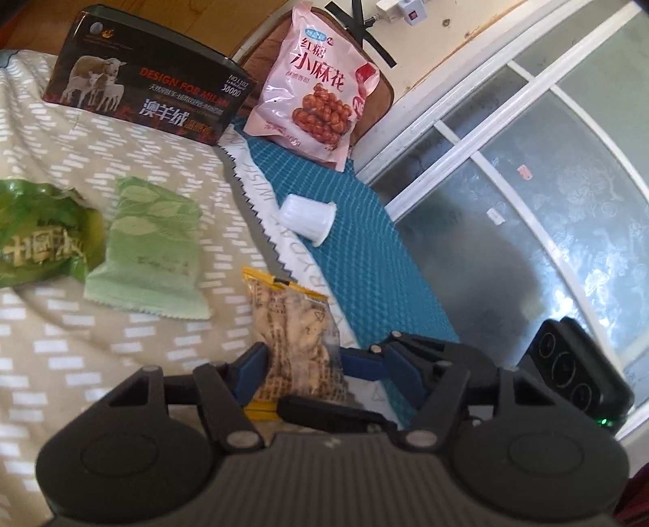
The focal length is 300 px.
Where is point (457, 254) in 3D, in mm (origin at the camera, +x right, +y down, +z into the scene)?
(259, -51, 587)

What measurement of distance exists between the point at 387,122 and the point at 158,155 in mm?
603

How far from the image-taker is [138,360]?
0.110 meters

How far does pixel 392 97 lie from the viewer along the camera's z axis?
0.604 metres

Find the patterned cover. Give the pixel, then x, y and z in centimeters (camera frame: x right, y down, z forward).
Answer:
(121, 345), at (-9.3, 2.9, 10.8)

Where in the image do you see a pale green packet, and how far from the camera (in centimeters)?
[149,251], 12.7 centimeters

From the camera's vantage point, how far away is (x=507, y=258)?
527 mm

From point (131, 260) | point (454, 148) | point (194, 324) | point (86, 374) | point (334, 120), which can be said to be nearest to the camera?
point (86, 374)

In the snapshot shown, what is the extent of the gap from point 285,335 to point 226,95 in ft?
0.785

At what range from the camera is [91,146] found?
15.0 cm

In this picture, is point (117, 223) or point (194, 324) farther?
point (194, 324)

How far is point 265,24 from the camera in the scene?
33.0 cm

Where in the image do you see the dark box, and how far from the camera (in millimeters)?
(149, 81), 183 millimeters

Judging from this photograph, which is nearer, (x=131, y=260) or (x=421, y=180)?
(x=131, y=260)

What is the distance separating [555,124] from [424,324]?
1.727 feet

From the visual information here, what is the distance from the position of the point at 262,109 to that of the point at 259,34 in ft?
0.472

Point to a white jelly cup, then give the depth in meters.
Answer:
[308,219], 0.269 meters

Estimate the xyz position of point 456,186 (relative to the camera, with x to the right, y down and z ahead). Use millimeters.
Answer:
(263, -196, 581)

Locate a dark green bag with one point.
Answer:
(41,235)

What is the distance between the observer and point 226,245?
8.01 inches

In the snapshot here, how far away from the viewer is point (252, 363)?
4.42 inches

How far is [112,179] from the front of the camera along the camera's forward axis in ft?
0.501

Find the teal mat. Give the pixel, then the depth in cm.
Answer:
[365, 264], 35.5 cm
